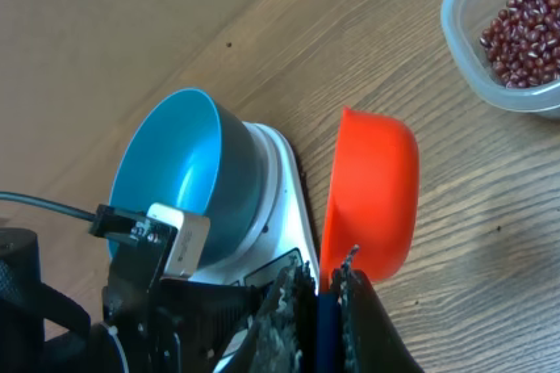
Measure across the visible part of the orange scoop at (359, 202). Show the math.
Real size ≈ 2.8 cm
Endpoints: (329, 198), (415, 211)
Apparent size = √((415 - 329)² + (211 - 198)²) = 87 px
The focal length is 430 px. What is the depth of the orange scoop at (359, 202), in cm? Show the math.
Distance from the camera = focal length · real size / apparent size = 430 · 2.8 / 87 = 13.8 cm
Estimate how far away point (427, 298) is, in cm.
29.3
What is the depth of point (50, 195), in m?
0.814
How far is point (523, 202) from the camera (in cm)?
27.5
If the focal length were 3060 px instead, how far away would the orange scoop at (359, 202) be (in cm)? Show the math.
Distance from the camera = focal length · real size / apparent size = 3060 · 2.8 / 87 = 98.5 cm
